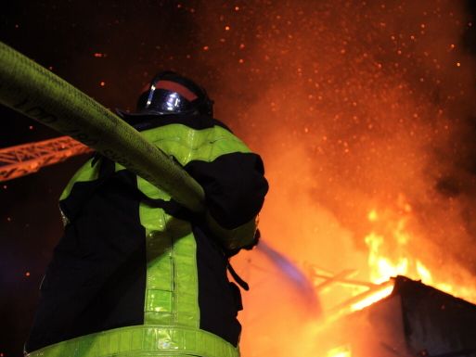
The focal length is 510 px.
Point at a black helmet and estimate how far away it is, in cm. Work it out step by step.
Pixel: (172, 96)
Edges: (118, 111), (208, 95)
Size in pixels = √((208 − 118)² + (111 − 95)²) = 91 px
Actual size ≈ 31.4 cm
Distance = focal length × actual size ÷ size in pixels = 510 × 31.4 ÷ 91 = 176.0 cm
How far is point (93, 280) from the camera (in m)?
1.122
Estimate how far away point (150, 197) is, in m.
1.297
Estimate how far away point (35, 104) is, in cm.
89.0
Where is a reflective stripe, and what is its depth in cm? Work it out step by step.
Pixel: (169, 269)
Edges: (147, 185), (176, 325)
Size in pixels = √((176 − 147)² + (325 − 185)²) = 143 px
Actual size ≈ 32.4 cm
Distance = focal length × actual size ÷ size in pixels = 510 × 32.4 ÷ 143 = 115.6 cm
